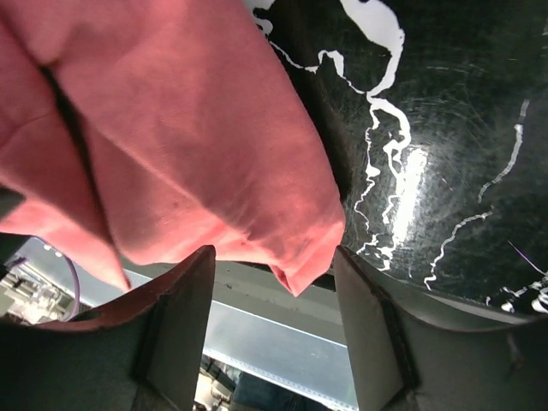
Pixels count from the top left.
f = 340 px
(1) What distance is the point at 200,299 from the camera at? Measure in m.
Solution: 0.12 m
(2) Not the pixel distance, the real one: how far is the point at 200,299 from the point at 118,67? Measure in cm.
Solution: 9 cm
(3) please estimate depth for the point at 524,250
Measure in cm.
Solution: 17 cm
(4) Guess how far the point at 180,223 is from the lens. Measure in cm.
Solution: 16 cm
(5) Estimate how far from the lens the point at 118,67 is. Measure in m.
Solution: 0.12 m
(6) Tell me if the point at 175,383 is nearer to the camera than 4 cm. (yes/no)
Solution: No
